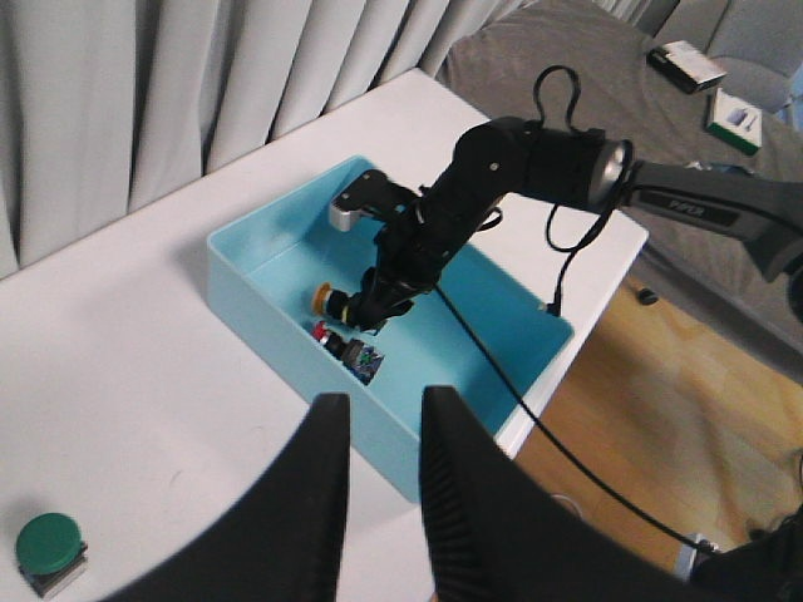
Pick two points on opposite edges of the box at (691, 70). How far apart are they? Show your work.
Actual span: about 13.6 cm
Edge pixels: (662, 47), (711, 86)
Span in pixels = sqrt((711 - 662)^2 + (86 - 47)^2) = 63 px
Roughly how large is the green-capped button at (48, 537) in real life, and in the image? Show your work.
Actual span: about 3.8 cm
Edge pixels: (48, 513), (48, 573)
Span in pixels = 573 - 513 = 60 px
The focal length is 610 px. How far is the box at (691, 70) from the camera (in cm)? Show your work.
Depth = focal length * actual span / span in pixels = 610 * 13.6 / 63 = 131.7 cm
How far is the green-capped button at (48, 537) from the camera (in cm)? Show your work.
Depth = focal length * actual span / span in pixels = 610 * 3.8 / 60 = 38.6 cm
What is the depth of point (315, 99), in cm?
82.7
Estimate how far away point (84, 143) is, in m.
0.52
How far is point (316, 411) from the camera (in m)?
0.10
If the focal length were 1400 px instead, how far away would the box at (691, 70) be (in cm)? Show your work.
Depth = focal length * actual span / span in pixels = 1400 * 13.6 / 63 = 302.2 cm
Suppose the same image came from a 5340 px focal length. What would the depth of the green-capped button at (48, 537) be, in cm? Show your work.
Depth = focal length * actual span / span in pixels = 5340 * 3.8 / 60 = 338.2 cm
